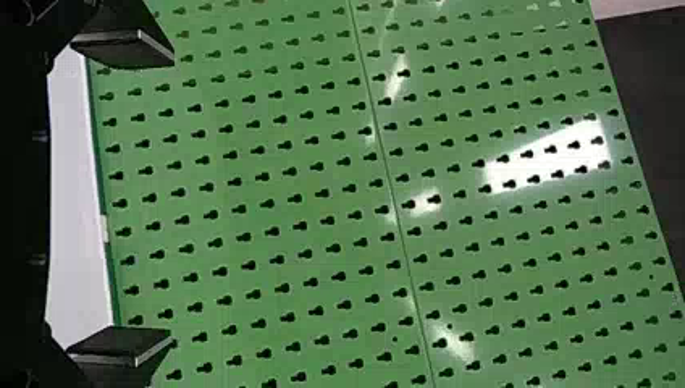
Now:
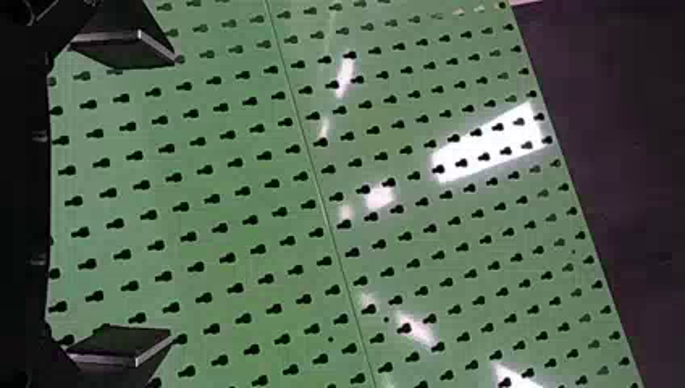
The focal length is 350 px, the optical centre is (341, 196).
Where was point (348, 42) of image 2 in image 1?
[427, 58]
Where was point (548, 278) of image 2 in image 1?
[620, 302]
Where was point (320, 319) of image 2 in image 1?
[387, 318]
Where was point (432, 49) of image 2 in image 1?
[510, 65]
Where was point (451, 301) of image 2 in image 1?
[515, 315]
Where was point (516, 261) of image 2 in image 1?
[586, 281]
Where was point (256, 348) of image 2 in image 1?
[325, 339]
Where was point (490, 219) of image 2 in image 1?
[560, 236]
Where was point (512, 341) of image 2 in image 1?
[578, 362]
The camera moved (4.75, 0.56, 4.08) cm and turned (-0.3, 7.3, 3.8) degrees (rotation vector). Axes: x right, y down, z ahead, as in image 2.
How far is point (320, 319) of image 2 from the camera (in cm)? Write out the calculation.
Same point in image 1: (387, 318)
Lens distortion: small
Corrected for the turn = (387, 318) rotated by (0.3, -7.3, -3.8) degrees = (350, 313)
Shift in x = 350 - 320 = 30 px
Pixels from centre = 350 - 341 = 9 px
Depth = (focal length · move right - pixels from centre · move ahead) / shift = (350 · 4.75 - 9 · 4.08) / 30 = (1662.5 - 36.72) / 30 = 1625.78 / 30 = 54.2 cm
